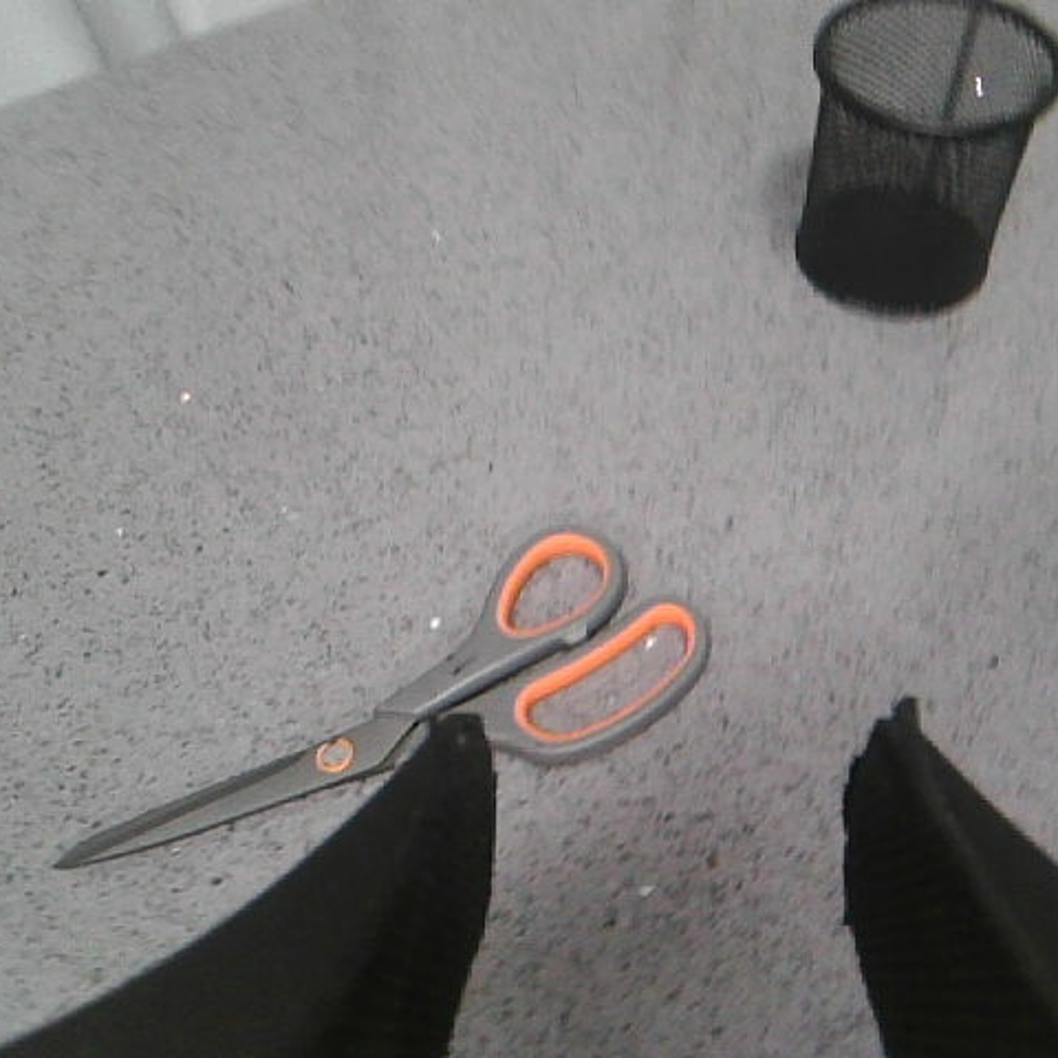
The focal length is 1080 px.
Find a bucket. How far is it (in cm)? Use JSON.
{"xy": [920, 137], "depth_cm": 37.0}
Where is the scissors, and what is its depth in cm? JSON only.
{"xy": [490, 673], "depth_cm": 34.2}
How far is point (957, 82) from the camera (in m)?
0.427
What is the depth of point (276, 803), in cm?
32.3
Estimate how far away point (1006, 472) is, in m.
0.402
